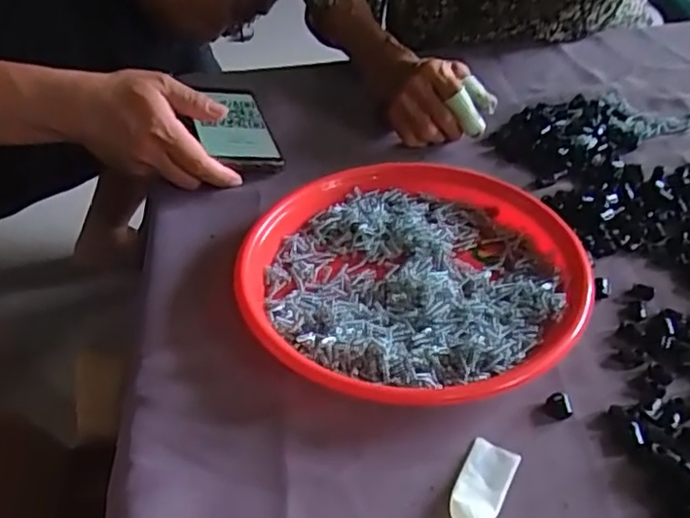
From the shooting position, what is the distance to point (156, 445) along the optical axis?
0.390 metres

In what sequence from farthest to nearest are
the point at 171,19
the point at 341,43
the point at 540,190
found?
the point at 171,19
the point at 341,43
the point at 540,190

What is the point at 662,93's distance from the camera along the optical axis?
657 mm

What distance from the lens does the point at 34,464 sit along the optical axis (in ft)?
2.327

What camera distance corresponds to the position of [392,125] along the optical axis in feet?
2.024

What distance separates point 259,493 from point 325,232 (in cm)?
21.8

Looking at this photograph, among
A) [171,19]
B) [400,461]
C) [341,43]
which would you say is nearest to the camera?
[400,461]

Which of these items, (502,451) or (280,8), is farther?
(280,8)

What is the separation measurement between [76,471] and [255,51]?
0.563 meters

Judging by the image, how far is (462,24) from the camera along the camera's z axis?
0.752m

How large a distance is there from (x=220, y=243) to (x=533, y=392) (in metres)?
0.264

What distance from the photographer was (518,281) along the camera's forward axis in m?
0.458

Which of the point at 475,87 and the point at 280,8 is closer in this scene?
the point at 475,87

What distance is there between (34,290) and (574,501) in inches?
45.66

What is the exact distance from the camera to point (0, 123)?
0.559 metres

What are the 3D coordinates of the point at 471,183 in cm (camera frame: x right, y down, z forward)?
(10.2, -6.1, 53.9)

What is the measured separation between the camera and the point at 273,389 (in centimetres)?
41.1

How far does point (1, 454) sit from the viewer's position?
0.705m

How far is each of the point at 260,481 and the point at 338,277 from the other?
165mm

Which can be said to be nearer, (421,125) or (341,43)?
(421,125)

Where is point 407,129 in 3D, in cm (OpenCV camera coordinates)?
(5.7, -11.9, 60.7)

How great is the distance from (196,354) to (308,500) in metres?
0.133

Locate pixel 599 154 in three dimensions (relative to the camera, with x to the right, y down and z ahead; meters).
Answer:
(0.217, -0.090, 0.574)
